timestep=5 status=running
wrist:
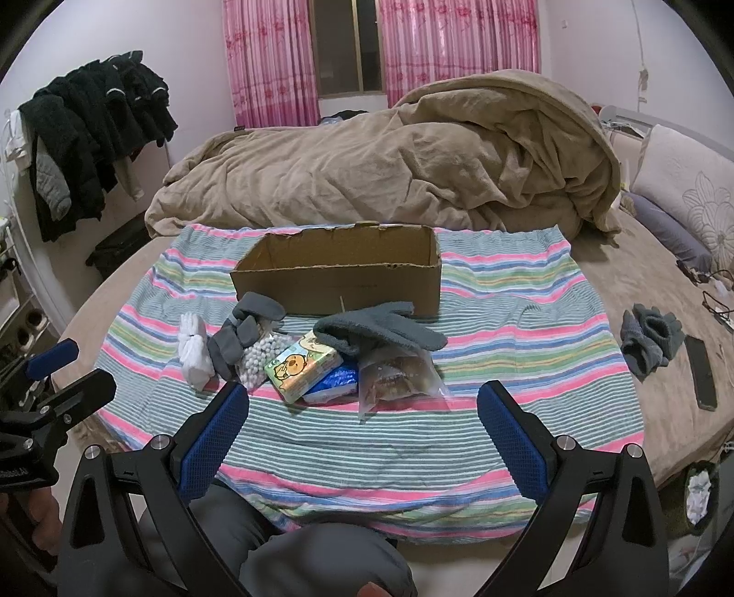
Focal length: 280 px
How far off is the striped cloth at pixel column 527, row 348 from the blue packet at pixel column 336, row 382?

Estimated: 23cm.

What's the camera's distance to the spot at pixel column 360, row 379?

Its depth is about 25cm.

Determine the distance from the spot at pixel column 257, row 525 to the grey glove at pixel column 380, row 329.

Estimated: 23cm.

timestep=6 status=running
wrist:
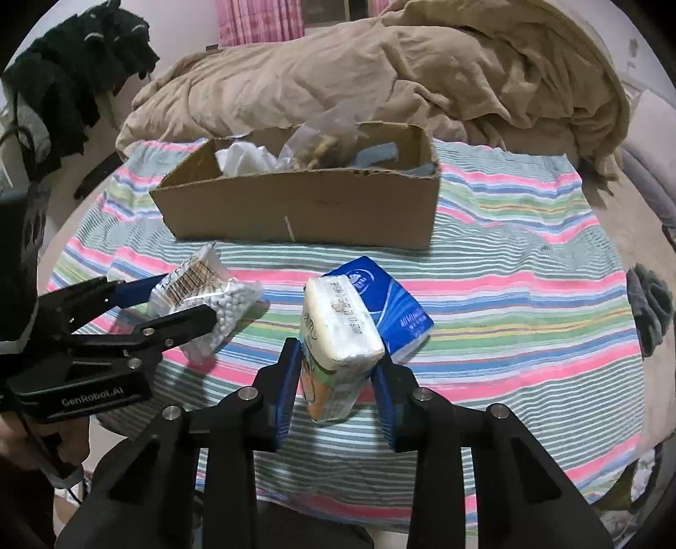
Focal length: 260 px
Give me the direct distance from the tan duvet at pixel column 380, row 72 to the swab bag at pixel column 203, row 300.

Roughly 38cm.

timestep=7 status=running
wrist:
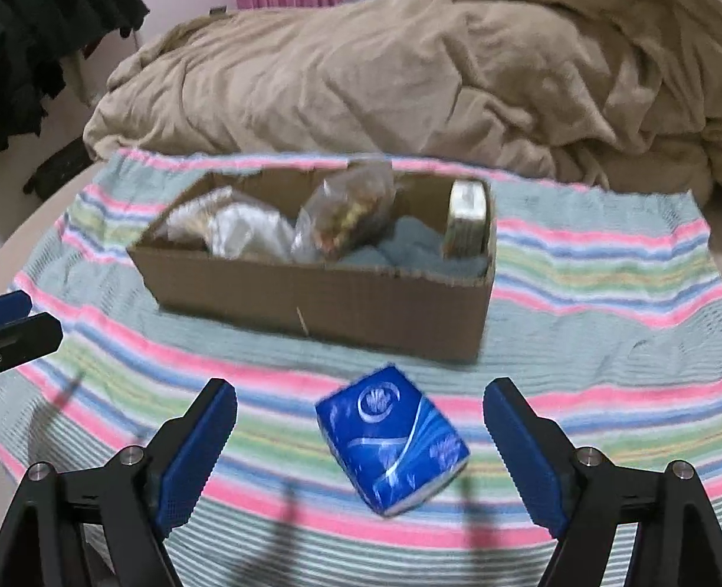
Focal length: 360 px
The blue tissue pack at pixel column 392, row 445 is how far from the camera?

Maybe 17cm.

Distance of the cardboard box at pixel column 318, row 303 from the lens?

21cm or so.

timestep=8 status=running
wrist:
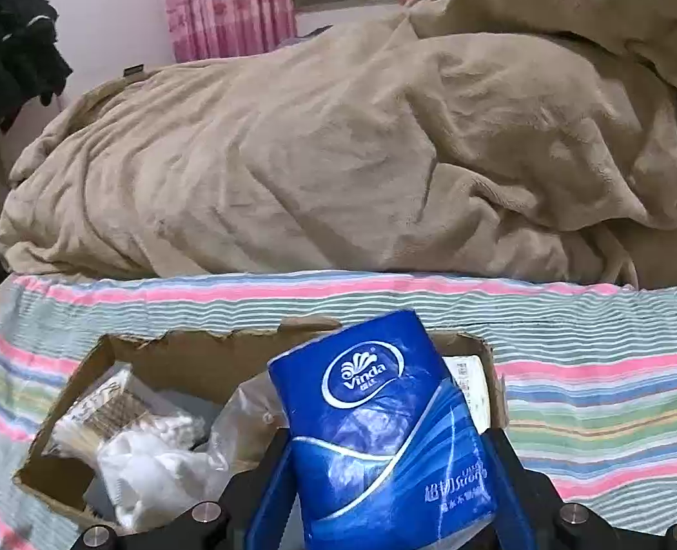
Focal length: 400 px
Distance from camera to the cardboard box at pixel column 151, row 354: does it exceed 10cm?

yes

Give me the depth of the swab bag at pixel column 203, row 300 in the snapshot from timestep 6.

I'd estimate 15cm.

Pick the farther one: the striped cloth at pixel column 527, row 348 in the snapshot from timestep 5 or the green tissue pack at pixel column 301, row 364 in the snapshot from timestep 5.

The striped cloth, by depth.

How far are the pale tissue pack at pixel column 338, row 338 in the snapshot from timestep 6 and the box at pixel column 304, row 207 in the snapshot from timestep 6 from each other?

Estimated: 12cm.

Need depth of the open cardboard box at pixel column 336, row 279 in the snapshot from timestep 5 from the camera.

It's roughly 31cm from the lens.

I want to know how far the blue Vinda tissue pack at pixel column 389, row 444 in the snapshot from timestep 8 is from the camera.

Estimated at 10cm.

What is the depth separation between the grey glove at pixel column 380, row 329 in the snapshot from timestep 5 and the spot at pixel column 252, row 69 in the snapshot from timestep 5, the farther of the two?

The spot at pixel column 252, row 69 in the snapshot from timestep 5 is 175cm farther back.

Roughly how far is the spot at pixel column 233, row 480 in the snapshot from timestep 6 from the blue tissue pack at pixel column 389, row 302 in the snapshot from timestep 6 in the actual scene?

Roughly 13cm.

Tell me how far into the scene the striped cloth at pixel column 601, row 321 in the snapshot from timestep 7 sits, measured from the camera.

Around 23cm.

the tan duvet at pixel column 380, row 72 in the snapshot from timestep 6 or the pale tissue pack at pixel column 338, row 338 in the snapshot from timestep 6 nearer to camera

Going with the pale tissue pack.

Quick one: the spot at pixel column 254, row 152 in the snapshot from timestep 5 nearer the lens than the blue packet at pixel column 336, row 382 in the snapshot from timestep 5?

no

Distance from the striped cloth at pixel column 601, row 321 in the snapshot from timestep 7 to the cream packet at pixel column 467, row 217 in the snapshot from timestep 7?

I'd say 14cm.

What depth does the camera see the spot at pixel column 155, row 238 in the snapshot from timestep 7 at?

Roughly 26cm.

